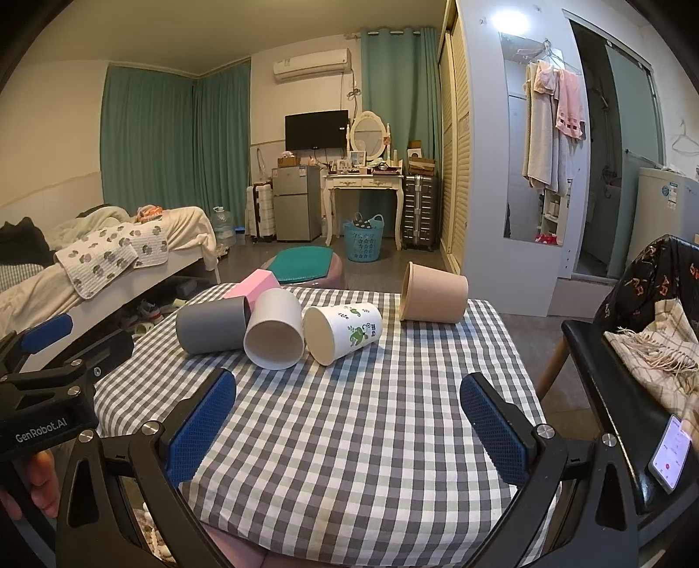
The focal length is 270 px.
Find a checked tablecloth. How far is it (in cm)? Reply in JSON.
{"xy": [371, 428], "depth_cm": 22.9}
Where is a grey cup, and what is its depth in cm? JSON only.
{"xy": [212, 328], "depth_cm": 31.1}
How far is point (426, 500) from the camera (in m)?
0.16
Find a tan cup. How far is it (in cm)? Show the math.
Pixel: (435, 293)
Opposite edges: (430, 322), (439, 270)
Size in the image = √((439 − 430)² + (322 − 270)²) = 53 px
True size ≈ 7.5 cm
Depth = focal length × true size / size in the image = 270 × 7.5 / 53 = 38.2 cm
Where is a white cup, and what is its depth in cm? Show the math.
Pixel: (275, 334)
Opposite edges: (246, 329), (302, 329)
Size in the image = 302 − 246 = 56 px
True size ≈ 6.4 cm
Depth = focal length × true size / size in the image = 270 × 6.4 / 56 = 30.9 cm
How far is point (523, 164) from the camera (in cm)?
104.1
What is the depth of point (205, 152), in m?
3.00
